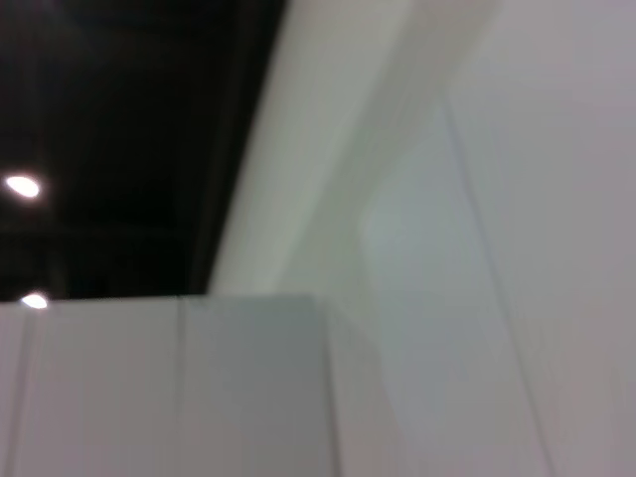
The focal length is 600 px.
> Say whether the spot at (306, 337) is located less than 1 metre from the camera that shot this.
No
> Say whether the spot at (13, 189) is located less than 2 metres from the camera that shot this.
No
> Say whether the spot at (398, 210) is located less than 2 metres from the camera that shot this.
Yes
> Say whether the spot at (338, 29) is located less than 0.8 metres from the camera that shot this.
No
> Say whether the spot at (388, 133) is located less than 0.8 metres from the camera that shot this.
No
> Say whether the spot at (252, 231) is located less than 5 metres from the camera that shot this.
Yes
